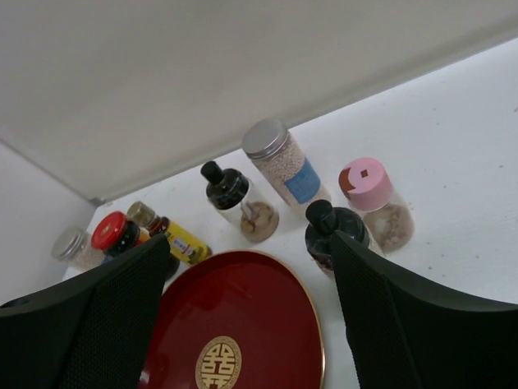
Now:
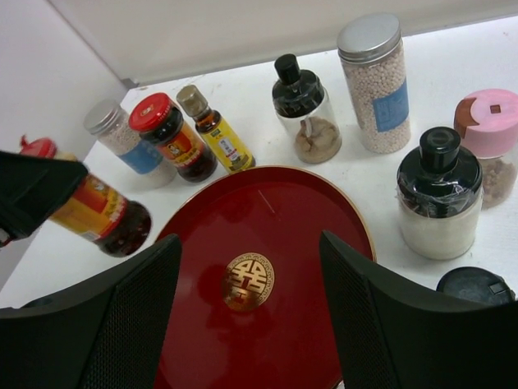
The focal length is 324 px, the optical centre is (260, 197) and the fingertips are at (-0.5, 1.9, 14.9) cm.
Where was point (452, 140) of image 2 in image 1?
[328, 207]
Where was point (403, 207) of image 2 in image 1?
[319, 266]
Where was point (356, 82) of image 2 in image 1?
[266, 172]
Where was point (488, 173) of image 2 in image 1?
[391, 219]
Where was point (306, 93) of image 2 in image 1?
[232, 187]
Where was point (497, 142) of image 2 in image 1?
[375, 197]
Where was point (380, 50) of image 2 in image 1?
[274, 146]
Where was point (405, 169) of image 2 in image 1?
[308, 236]
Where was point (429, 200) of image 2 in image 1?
[329, 257]
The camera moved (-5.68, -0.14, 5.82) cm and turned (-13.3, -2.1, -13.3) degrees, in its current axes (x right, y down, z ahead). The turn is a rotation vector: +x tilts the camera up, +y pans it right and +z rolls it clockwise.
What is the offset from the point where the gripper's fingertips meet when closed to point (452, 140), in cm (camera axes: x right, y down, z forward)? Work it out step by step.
In image 1: (328, 207)
Lens distortion: small
Without the rotation = (328, 207) rotated by (13.3, 2.1, 13.3) degrees = (346, 149)
Shift in x = 346 - 452 = -106 px
Pixels from centre = 346 - 260 = 86 px
Depth = (focal length * move right - pixels from centre * move ahead) / shift = (324 * (-5.68) - 86 * 5.82) / (-106) = (-1840.32 - 500.52) / (-106) = -2340.84 / (-106) = 22.1 cm
Right of the camera ~ 13.3 cm
Down from the camera ~ -4.0 cm
From the fingertips = (right, down, depth) - fingertips = (13.3, -4.0, 22.1) - (-0.5, 1.9, 14.9) = (13.8, -5.9, 7.2) cm
Between the fingers? no
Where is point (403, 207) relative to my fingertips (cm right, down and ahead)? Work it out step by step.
In image 1: (319, 266)
Lens distortion: small
Without the rotation = (319, 266) rotated by (13.3, 2.1, 13.3) degrees = (321, 203)
Shift in x = 321 - 403 = -82 px
Pixels from centre = 321 - 260 = 61 px
Depth = (focal length * move right - pixels from centre * move ahead) / shift = (324 * (-5.68) - 61 * 5.82) / (-82) = (-1840.32 - 355.02) / (-82) = -2195.34 / (-82) = 26.8 cm
Right of the camera ~ 12.0 cm
Down from the camera ~ 0.8 cm
From the fingertips = (right, down, depth) - fingertips = (12.0, 0.8, 26.8) - (-0.5, 1.9, 14.9) = (12.5, -1.1, 11.9) cm
Between the fingers? no
